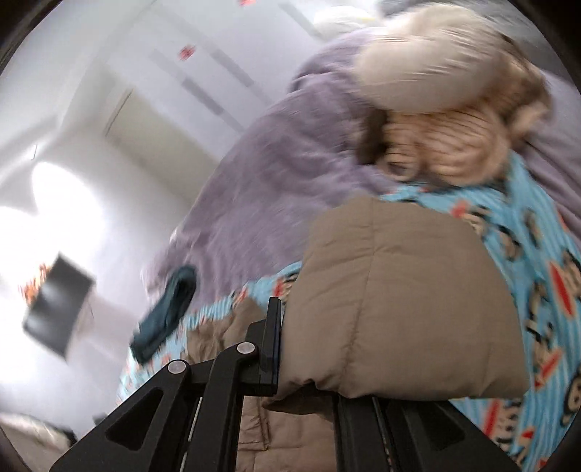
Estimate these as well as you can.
[INFO] the surface at <232, 296> depth from viewpoint (millimetres): 553
[INFO] the surface at <143, 106> depth estimate (millimetres): 1746
[INFO] the surface at <115, 113> camera depth (millimetres): 1705
[INFO] nearer to lens (the surface at <201, 380> / the surface at <149, 214>): surface at <201, 380>
[INFO] the surface at <230, 187> range from camera (millimetres): 897
[INFO] the surface at <186, 311> observed depth (millimetres): 679
[INFO] distance the surface at <149, 214> to the surface at <186, 311> (millimetres): 1965
